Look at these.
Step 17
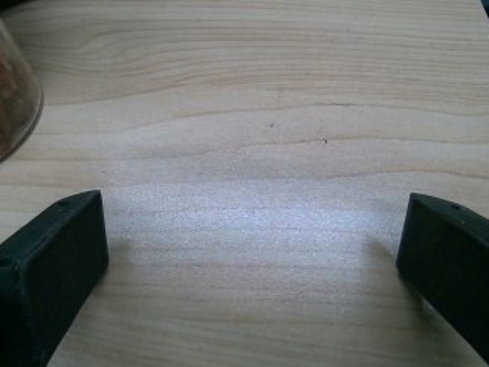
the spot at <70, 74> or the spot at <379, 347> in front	the spot at <379, 347>
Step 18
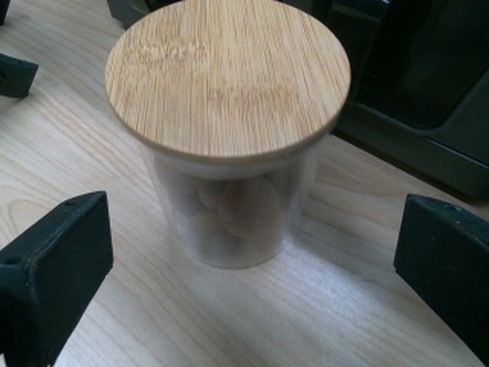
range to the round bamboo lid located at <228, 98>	0.082 meters
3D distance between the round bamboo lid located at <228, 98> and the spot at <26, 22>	0.252 meters
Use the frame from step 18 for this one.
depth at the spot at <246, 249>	0.126 meters
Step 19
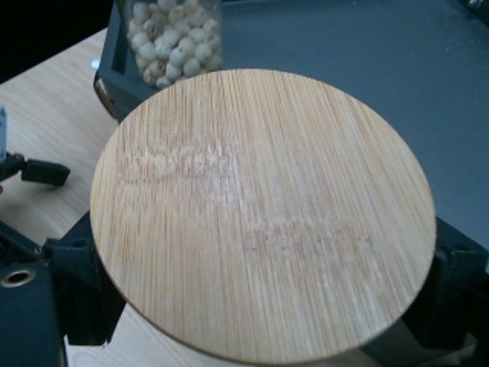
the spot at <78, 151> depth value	0.355 meters
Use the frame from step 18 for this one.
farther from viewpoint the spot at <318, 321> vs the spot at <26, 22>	the spot at <26, 22>
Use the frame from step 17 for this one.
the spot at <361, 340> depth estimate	0.121 meters
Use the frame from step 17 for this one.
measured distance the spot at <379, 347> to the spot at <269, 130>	0.101 meters
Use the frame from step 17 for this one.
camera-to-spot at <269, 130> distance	0.164 meters
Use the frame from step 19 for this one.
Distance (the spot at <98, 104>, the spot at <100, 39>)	0.163 meters
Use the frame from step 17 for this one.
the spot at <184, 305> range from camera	0.125 meters
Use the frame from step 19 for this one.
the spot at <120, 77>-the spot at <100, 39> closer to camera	the spot at <120, 77>
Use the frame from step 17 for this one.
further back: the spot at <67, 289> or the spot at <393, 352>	the spot at <393, 352>
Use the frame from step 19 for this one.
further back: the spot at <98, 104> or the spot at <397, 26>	the spot at <98, 104>
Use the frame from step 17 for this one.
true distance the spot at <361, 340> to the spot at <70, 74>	0.194 meters
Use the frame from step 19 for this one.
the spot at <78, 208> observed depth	0.310 meters
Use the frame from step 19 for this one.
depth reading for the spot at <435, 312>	0.077 meters
